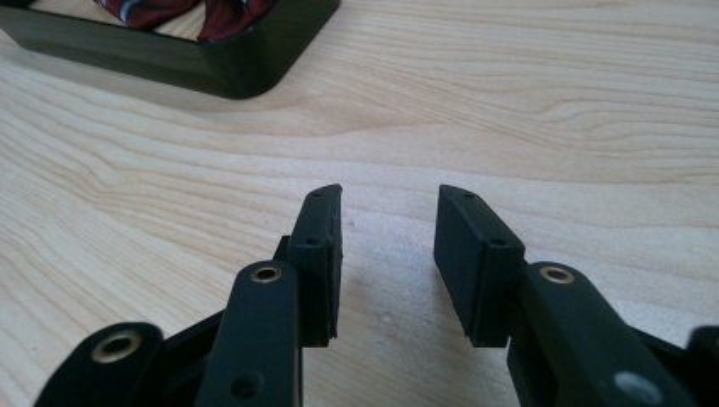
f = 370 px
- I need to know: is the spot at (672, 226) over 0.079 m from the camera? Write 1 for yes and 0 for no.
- 1
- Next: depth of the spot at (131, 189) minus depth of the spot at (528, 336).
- ~0.081 m.
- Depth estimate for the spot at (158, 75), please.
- ~0.180 m.
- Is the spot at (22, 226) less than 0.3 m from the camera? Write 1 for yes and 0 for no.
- 1
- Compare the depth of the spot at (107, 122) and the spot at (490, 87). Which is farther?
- The spot at (107, 122).
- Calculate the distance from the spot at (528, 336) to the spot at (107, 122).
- ~0.195 m.
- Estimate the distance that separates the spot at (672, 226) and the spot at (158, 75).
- ~0.216 m.
